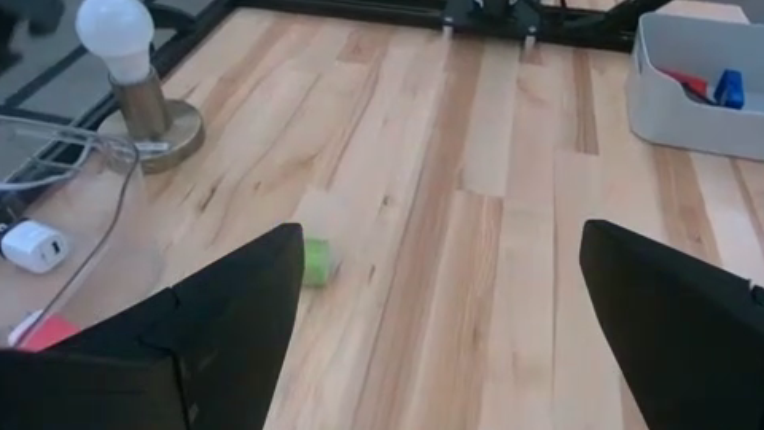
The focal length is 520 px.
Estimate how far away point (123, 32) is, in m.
0.43
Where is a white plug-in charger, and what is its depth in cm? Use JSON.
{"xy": [34, 244], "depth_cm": 38.3}
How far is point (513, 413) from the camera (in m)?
0.33
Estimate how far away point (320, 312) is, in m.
0.38
